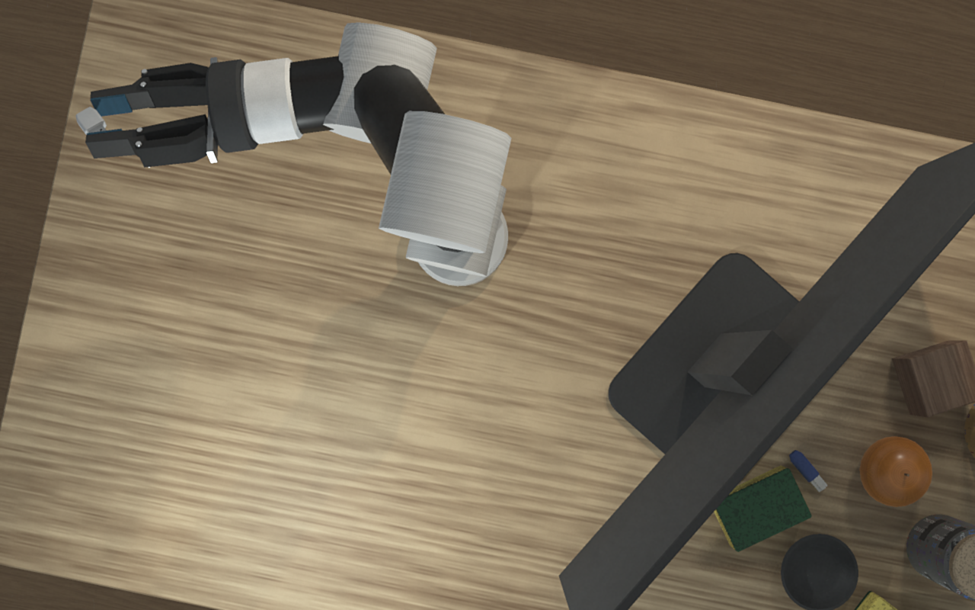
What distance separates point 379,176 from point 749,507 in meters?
0.531

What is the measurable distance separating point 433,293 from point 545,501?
0.255 m

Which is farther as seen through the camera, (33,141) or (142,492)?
(33,141)

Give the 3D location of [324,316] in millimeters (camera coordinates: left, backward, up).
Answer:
(177, -1514, -13)

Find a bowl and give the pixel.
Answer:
[819,573]

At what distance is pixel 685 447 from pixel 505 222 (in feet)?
1.053

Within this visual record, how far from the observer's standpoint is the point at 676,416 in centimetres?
150.1

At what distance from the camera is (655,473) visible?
1364mm

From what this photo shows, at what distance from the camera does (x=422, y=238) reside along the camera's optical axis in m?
1.014

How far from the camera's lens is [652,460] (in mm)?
1509

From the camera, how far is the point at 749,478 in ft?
4.948

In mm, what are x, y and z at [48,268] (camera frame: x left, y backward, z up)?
(478, -1516, 40)

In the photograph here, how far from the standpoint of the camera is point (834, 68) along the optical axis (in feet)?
8.020

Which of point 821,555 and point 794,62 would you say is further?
point 794,62

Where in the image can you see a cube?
(937, 377)

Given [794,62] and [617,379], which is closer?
[617,379]

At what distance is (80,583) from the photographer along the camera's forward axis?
241.6cm

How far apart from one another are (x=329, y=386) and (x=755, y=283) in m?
0.474

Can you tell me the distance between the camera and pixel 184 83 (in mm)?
1179
